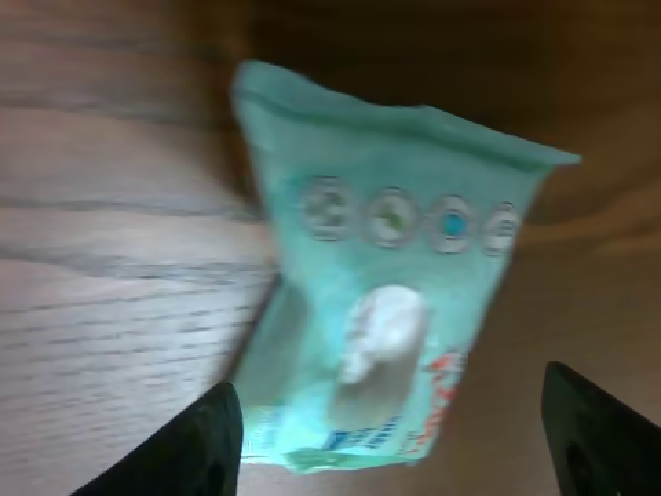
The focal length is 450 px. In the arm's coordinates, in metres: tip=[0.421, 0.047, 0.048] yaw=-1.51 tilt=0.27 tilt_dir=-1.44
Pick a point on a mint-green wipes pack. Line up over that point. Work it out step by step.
Mint-green wipes pack: at (380, 303)
Spot straight below the gripper: (356, 358)
Offset right in the image ≈ 0.006 m
Offset up in the image ≈ 0.015 m
Image right, in the arm's axes = (cos(yaw), sin(yaw)) = (cos(-1.51), sin(-1.51)) = (0.061, -0.998)
Image up, in the arm's axes = (-sin(yaw), cos(yaw)) = (0.998, 0.061)
Move = offset right * image right + offset up * image up = 0.006 * (0.061, -0.998) + 0.015 * (0.998, 0.061) = (0.015, -0.005) m
Target = tip + move = (0.421, 0.047) + (0.015, -0.005) = (0.436, 0.042) m
Length of the move = sqrt(0.015^2 + (-0.005)^2) = 0.016 m
Lined up before moving (within 0.02 m)? 0.016 < 0.02, so yes
